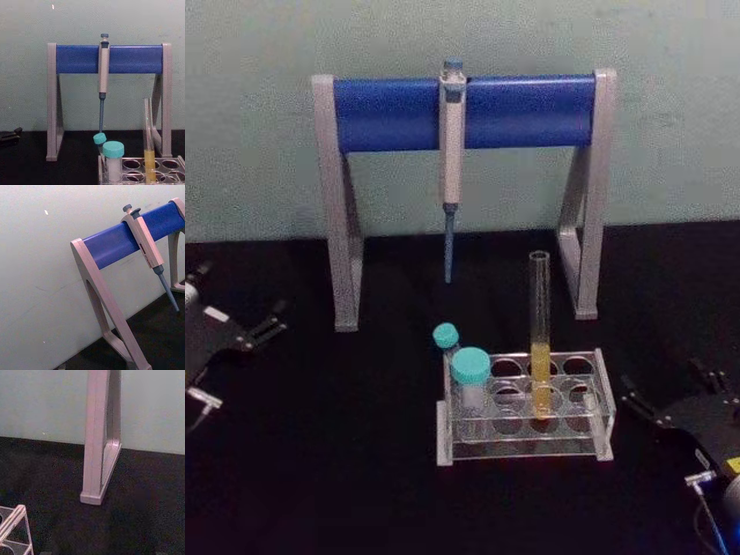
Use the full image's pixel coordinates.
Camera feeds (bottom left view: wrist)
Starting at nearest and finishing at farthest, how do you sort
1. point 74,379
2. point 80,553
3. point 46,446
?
point 80,553 → point 74,379 → point 46,446

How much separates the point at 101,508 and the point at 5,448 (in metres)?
0.239

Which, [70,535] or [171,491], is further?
[171,491]

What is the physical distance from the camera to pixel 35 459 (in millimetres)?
412

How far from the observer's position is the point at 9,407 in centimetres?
47.9

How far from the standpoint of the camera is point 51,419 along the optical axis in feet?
1.548

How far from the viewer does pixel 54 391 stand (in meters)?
0.447

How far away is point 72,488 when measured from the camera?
0.338 metres

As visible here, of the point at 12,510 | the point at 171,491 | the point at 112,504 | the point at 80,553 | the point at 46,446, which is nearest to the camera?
the point at 12,510

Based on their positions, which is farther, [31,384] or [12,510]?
[31,384]

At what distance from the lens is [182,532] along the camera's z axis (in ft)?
0.863

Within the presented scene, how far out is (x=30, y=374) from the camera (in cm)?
44.4

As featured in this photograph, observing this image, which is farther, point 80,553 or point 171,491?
point 171,491

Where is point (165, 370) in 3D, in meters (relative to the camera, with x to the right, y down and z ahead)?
(0.110, -0.137, 0.393)

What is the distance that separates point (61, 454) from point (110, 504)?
157 mm

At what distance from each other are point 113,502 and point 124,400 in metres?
0.191

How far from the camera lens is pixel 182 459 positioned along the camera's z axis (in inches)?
16.41

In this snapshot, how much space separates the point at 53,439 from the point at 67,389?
9.9cm

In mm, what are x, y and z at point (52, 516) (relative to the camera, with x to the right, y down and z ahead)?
(-45, 61, 286)

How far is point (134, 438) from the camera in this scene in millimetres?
450

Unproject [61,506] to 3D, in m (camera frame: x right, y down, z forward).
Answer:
(-0.036, 0.053, 0.302)

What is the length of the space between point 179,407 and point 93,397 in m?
0.190

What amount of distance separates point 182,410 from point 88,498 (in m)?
0.221
